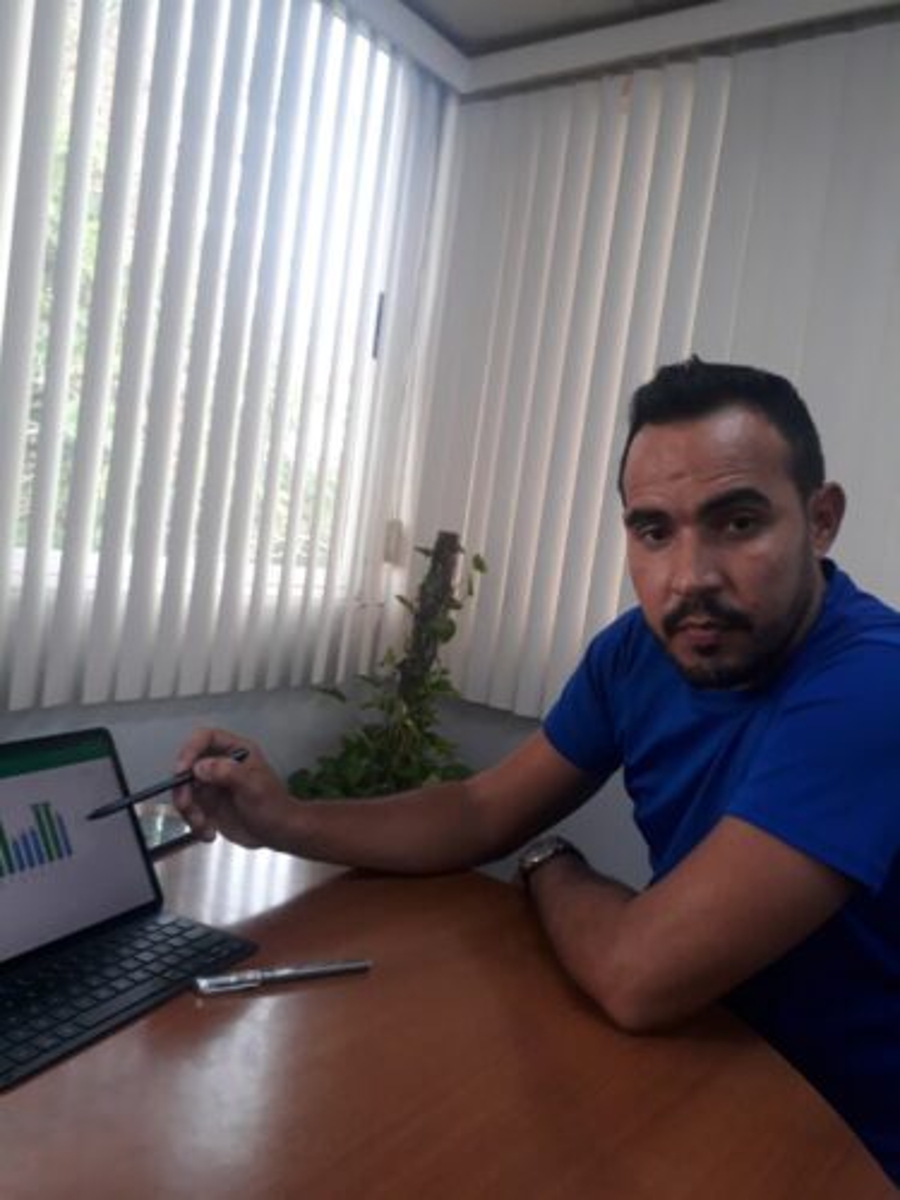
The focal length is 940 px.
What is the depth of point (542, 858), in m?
0.91
